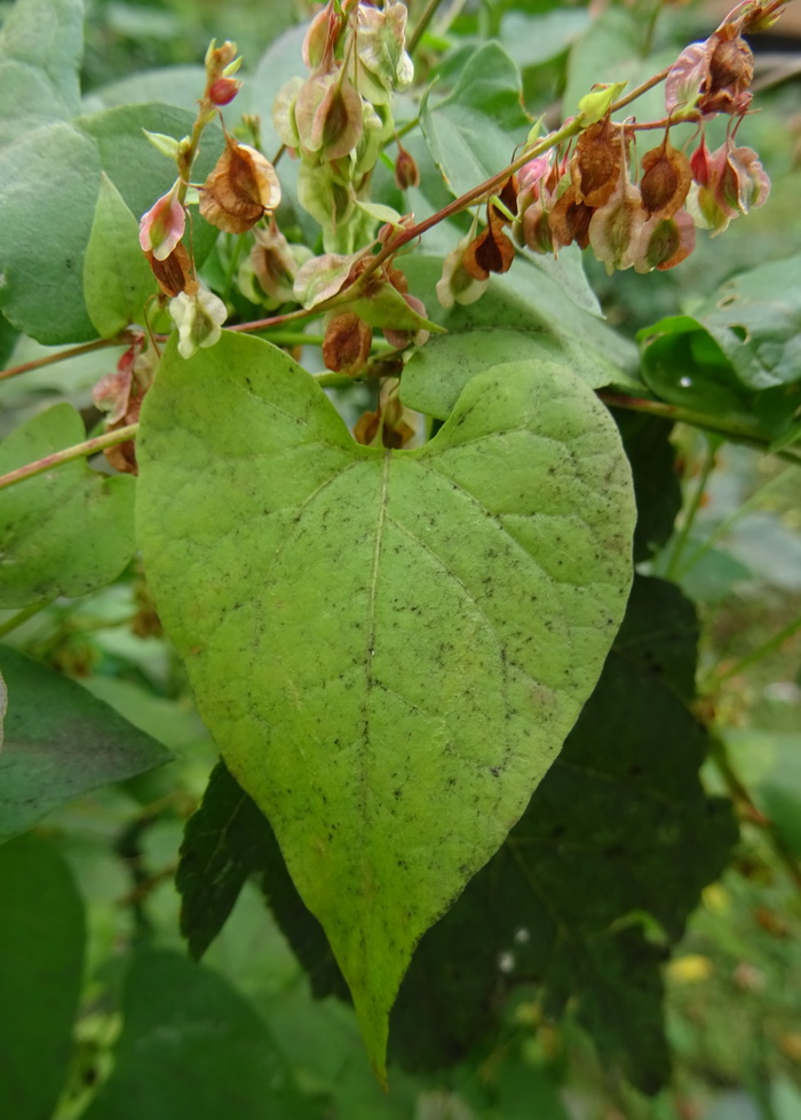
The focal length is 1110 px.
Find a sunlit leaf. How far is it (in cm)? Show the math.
Location: (367, 603)
Edge pixels: (287, 357), (379, 1072)
Span in the image = sqrt((379 - 287)**2 + (1072 - 357)**2) = 721 px
Real span ~ 6.7 cm
Depth = focal length * real span / span in the image = 1110 * 6.7 / 721 = 10.3 cm
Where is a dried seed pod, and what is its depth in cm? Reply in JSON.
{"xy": [239, 189], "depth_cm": 10.8}
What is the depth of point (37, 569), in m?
0.12
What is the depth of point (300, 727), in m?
0.10
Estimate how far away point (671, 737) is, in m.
0.16
